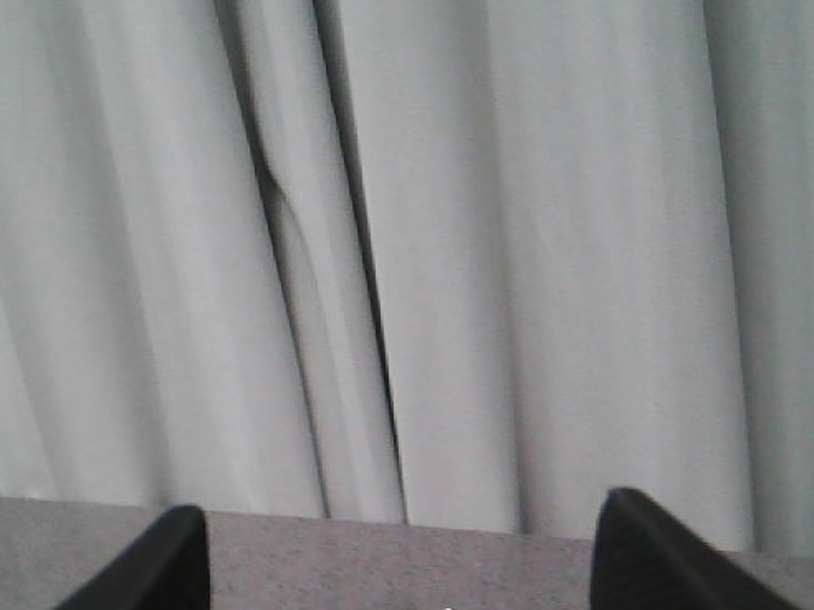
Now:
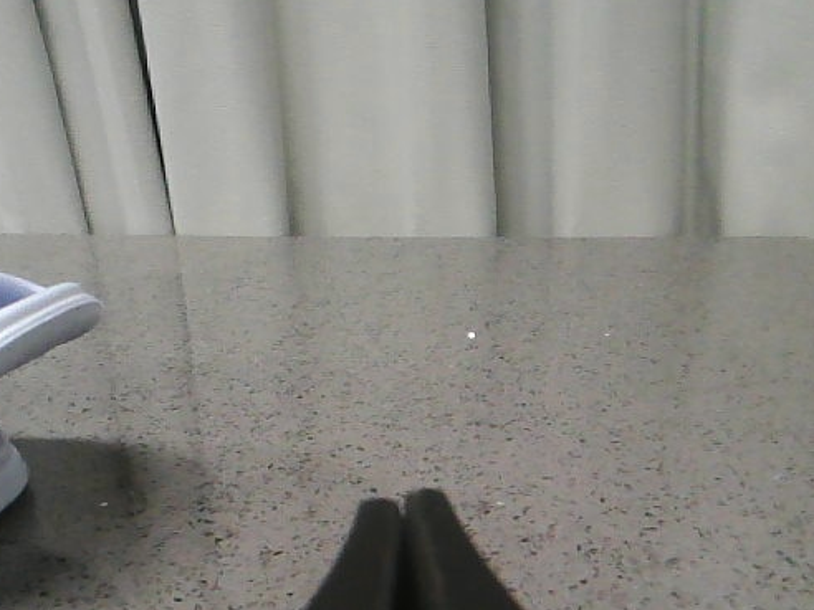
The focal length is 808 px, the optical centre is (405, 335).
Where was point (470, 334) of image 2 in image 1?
out of view
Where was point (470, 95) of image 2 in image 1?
[721, 406]
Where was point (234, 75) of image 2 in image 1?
[469, 381]
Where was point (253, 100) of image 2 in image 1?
[488, 402]
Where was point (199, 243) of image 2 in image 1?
[432, 540]
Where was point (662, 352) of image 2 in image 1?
out of view
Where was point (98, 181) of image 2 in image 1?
[336, 467]
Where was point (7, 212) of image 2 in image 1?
[253, 491]
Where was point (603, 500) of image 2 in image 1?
out of view
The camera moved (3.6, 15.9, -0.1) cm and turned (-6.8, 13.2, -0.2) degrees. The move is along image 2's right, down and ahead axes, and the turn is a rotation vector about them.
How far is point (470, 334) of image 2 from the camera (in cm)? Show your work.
Same point in image 1: out of view, so can't triangulate
Depth ≈ 44.9 cm
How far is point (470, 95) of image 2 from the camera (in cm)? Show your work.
Same point in image 1: (721, 406)
Lens distortion: small
With the camera's turn undone = (721, 406) rotated by (6.8, -13.2, 0.2) degrees = (520, 309)
Disparity in y = 309 - 95 = 214 px
Pixels from centre = 309 - 335 = -26 px
Depth = (focal length × move down - pixels from centre × move ahead) / disparity = (808 × 15.9 - (-26) × (-0.1)) / 214 = (12847.2 - 2.6) / 214 = 12844.6 / 214 = 60.0 cm
